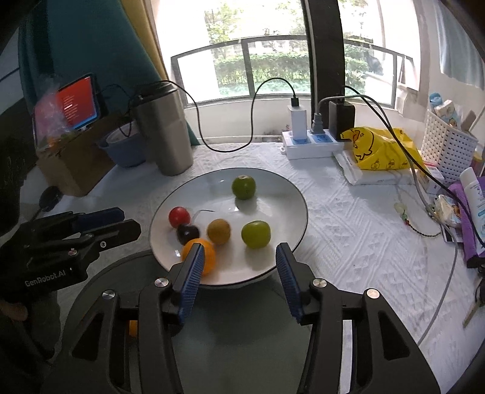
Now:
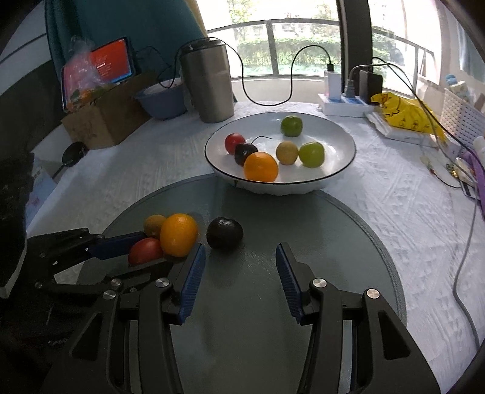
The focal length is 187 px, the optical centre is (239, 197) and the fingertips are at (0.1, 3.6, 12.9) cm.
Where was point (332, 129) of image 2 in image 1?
[285, 192]
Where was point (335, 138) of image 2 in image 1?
[287, 205]
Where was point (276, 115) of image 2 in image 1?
[229, 173]
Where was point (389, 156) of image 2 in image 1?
[355, 212]
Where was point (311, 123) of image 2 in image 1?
[265, 184]
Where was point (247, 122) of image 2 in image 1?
[198, 186]
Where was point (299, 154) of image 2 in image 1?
[242, 236]
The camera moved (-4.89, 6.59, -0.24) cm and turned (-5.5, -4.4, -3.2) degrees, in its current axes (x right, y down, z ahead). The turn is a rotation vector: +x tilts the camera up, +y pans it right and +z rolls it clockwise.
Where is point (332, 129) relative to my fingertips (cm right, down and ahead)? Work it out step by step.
In image 1: (285, 192)
Lens distortion: too large to triangulate
Estimated depth ≈ 21.6 cm
Right of the camera ≈ 12.4 cm
Down from the camera ≈ -9.2 cm
Offset = (right, down, depth) - fingertips = (12.4, -9.2, 21.6) - (0.1, 3.6, 12.9) = (12.3, -12.8, 8.7) cm
Between the fingers? no
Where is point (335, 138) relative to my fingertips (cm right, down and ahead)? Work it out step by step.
In image 1: (287, 205)
Lens distortion: too large to triangulate
Estimated depth ≈ 20.8 cm
Right of the camera ≈ 12.2 cm
Down from the camera ≈ -7.6 cm
Offset = (right, down, depth) - fingertips = (12.2, -7.6, 20.8) - (0.1, 3.6, 12.9) = (12.1, -11.2, 7.9) cm
Between the fingers? no
